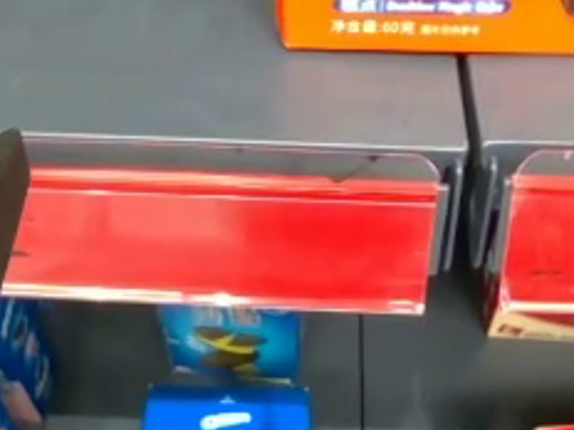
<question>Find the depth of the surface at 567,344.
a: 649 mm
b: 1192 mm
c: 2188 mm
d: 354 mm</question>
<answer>a: 649 mm</answer>
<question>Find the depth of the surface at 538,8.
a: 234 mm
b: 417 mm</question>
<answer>a: 234 mm</answer>
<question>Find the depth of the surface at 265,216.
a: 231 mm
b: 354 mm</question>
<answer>a: 231 mm</answer>
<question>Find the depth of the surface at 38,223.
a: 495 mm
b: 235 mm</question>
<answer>b: 235 mm</answer>
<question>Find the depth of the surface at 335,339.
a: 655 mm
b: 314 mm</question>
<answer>a: 655 mm</answer>
